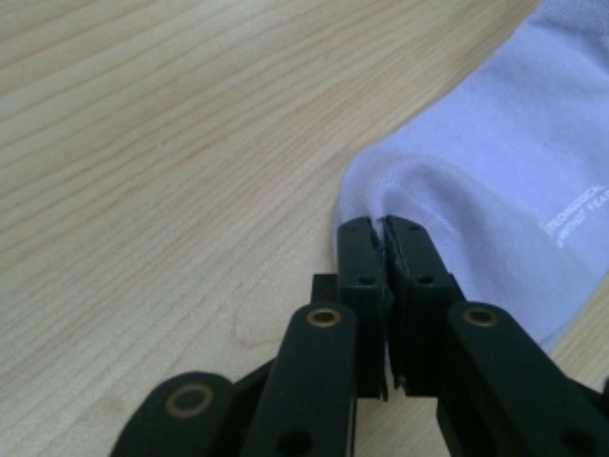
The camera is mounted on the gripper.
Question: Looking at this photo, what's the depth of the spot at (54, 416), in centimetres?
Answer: 10.9 cm.

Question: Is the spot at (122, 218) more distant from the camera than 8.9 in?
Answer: no

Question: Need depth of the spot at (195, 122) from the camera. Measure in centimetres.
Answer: I'd estimate 14.4 cm.

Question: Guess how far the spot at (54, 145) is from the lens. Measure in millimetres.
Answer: Maybe 137 mm.

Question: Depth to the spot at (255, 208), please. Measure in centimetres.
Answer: Estimated at 13.4 cm.

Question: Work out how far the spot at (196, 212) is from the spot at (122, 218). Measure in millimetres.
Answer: That's roughly 22 mm.

